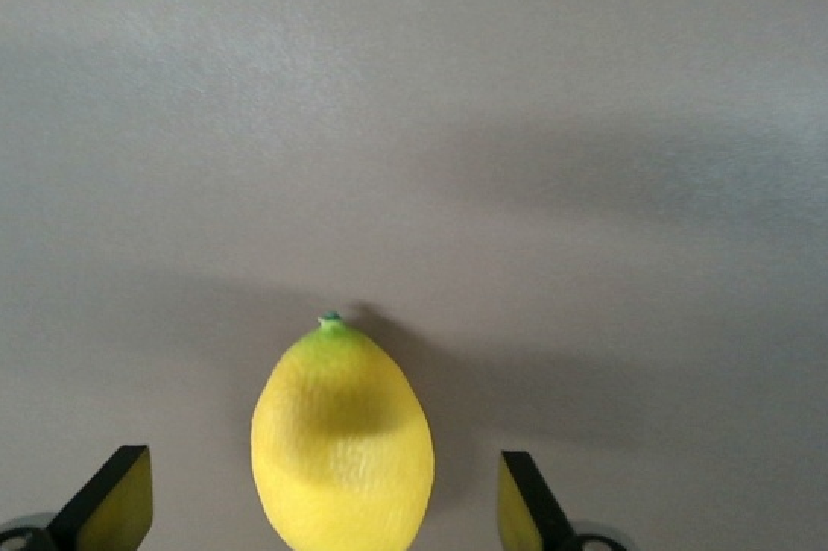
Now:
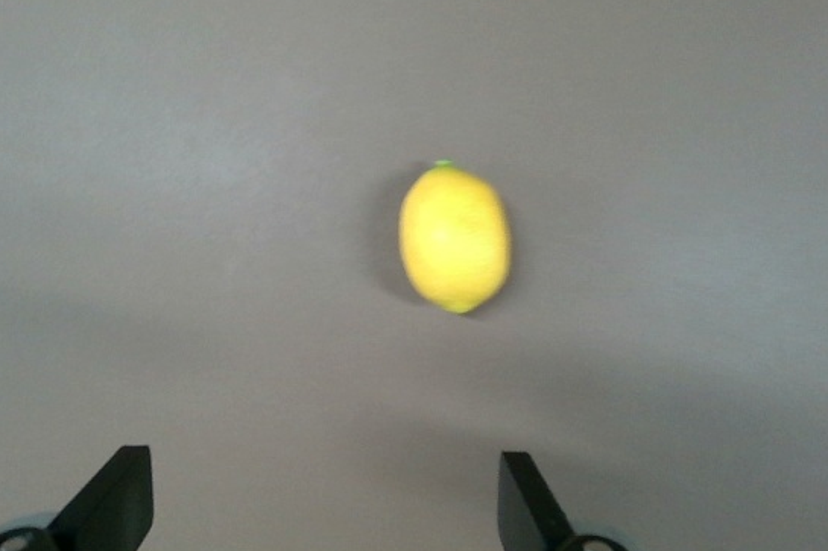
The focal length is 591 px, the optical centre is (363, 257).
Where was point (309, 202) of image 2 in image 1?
[193, 366]
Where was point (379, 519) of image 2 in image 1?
out of view
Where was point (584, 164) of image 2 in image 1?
[634, 276]
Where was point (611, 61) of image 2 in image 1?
[681, 83]
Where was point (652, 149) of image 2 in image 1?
[763, 239]
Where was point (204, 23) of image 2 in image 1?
out of view
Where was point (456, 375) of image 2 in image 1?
out of view
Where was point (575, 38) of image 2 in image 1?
[608, 47]
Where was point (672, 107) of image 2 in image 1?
[804, 157]
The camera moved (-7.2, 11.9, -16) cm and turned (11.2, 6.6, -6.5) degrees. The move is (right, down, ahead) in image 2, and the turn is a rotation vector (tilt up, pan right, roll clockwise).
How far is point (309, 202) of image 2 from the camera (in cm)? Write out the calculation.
Match in image 1: (193, 366)
Lens distortion: small
Without the rotation = (193, 366) rotated by (-11.2, -6.6, 6.5) degrees = (85, 473)
Shift in y = 473 - 202 = 271 px
Pixels from centre = 473 - 257 = 216 px
Depth = (focal length * move down - pixels from centre * move ahead) / shift = (591 * 11.9 - 216 * (-16)) / 271 = (7032.9 - (-3456)) / 271 = 10488.9 / 271 = 38.7 cm
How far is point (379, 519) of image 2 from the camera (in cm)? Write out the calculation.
Match in image 1: out of view, so can't triangulate
Depth ≈ 38.5 cm
